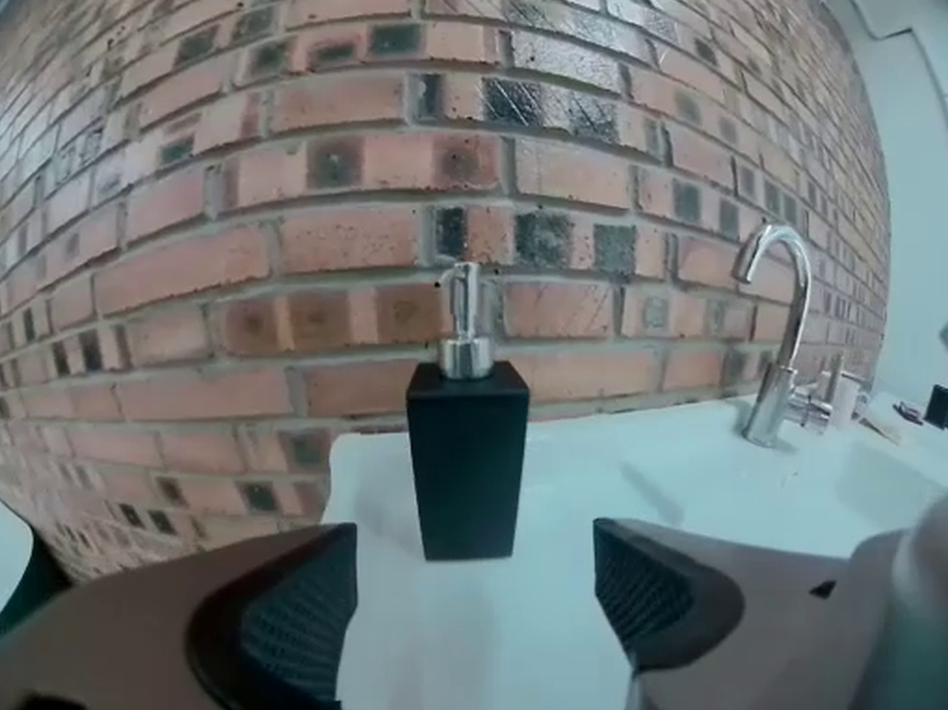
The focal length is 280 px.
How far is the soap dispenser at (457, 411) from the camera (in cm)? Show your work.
True size ≈ 6.1 cm
Edges: (408, 411), (526, 411)
Size in pixels = 526 - 408 = 118 px
Depth = focal length · true size / size in pixels = 280 · 6.1 / 118 = 14.5 cm
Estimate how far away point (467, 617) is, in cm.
14.2
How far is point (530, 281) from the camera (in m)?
0.234
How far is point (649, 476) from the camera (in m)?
0.251
